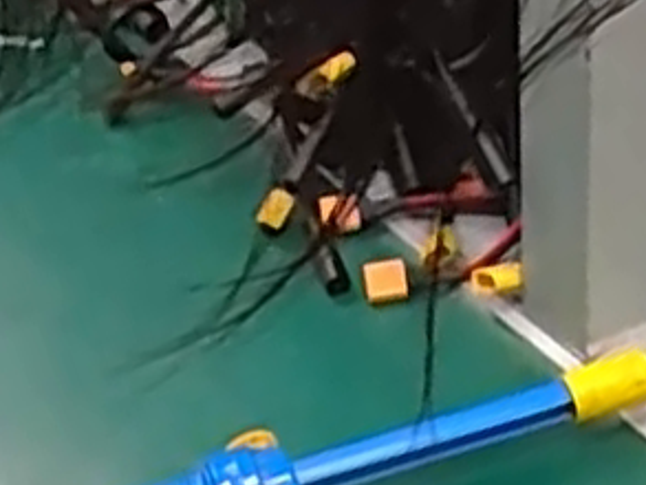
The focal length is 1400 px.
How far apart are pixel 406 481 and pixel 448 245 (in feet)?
0.455

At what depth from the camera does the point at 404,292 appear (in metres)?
0.604

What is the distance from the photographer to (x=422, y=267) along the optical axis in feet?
1.987

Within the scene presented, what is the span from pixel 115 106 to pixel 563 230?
0.308m

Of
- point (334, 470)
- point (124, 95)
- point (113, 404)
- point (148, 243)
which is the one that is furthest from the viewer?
point (124, 95)

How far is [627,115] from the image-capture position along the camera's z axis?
0.502 metres

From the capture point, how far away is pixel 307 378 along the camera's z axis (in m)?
0.601

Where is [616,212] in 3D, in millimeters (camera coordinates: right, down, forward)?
(110, -11, 524)

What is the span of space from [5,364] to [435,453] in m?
0.187

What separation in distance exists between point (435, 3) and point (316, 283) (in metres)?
0.148

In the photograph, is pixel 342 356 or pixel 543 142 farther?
pixel 342 356

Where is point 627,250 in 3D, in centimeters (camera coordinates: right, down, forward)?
(11.7, 0.3, 53.5)

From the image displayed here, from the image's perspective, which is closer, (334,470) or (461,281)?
(334,470)

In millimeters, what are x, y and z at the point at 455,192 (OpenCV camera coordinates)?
(61, -23, 641)

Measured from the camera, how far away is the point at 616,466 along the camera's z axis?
0.509 m

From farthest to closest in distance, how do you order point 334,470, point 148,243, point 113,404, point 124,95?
point 124,95 → point 148,243 → point 113,404 → point 334,470

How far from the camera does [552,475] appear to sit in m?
0.508

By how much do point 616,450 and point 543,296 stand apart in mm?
78

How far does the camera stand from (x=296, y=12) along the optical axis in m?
0.662

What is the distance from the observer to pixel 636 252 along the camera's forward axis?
538 millimetres

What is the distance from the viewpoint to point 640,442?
516 mm

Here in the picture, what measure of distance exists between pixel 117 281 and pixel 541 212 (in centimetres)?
18.8

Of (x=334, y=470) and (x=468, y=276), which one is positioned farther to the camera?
(x=468, y=276)
